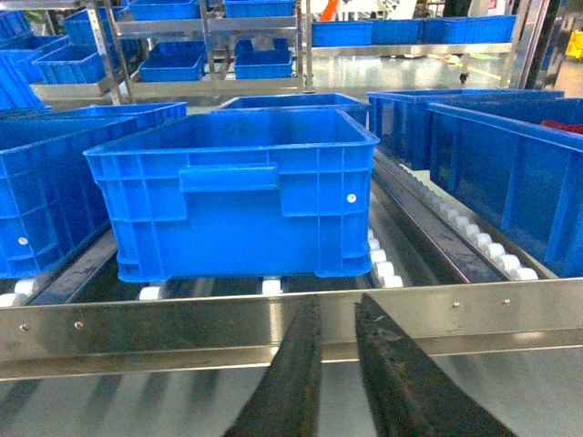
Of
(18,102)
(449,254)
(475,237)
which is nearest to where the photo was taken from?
(449,254)

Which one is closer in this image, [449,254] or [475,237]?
[449,254]

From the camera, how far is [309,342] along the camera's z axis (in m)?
0.08

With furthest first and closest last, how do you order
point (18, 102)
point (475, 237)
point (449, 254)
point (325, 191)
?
1. point (18, 102)
2. point (475, 237)
3. point (449, 254)
4. point (325, 191)

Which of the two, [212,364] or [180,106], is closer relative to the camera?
[212,364]

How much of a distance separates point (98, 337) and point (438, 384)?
42.6 cm

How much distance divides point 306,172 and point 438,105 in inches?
19.66

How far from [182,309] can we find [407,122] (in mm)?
722

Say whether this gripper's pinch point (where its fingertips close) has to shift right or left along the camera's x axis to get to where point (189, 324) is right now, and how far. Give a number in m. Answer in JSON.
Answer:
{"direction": "left", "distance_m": 0.128}

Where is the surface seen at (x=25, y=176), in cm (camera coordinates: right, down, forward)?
(-33.4, -6.1, 44.5)

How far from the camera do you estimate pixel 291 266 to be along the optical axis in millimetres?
441

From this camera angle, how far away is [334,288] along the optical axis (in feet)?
1.49

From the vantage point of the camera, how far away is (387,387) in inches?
3.05

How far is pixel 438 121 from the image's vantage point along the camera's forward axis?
2.492 ft

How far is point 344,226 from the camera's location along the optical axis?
419 mm

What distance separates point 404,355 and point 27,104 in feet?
4.58

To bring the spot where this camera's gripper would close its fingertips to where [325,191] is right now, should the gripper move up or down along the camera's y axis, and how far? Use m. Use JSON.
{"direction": "up", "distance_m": 0.060}

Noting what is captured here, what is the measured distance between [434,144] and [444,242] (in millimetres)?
367

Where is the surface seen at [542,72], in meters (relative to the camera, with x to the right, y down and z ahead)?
(0.691, -0.436, 1.025)

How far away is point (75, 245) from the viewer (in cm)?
53.2

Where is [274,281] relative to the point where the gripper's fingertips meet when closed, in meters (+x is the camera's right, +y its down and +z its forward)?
(-0.038, 0.046, 0.348)

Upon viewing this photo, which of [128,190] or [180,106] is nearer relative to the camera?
[128,190]

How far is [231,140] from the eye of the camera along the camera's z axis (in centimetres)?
79.8

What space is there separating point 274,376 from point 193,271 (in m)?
0.40

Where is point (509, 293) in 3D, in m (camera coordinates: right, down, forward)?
(0.235, 0.075, 0.403)

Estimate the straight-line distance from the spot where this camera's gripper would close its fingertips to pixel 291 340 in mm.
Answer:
23

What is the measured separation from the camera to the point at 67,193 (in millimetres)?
522
